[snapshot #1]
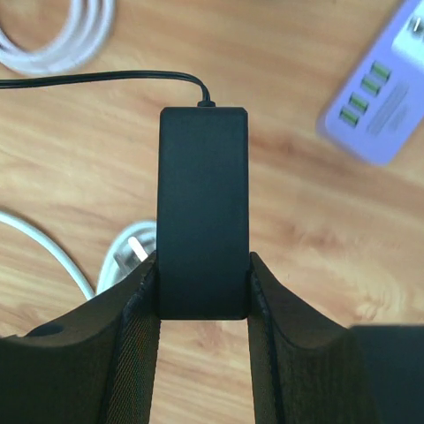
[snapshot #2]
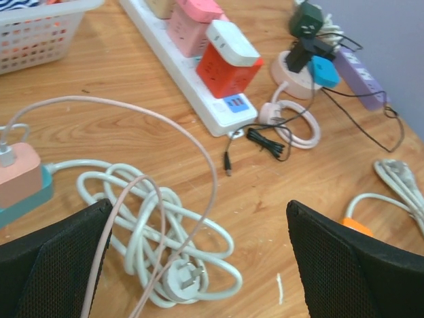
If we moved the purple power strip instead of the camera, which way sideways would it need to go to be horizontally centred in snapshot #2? left
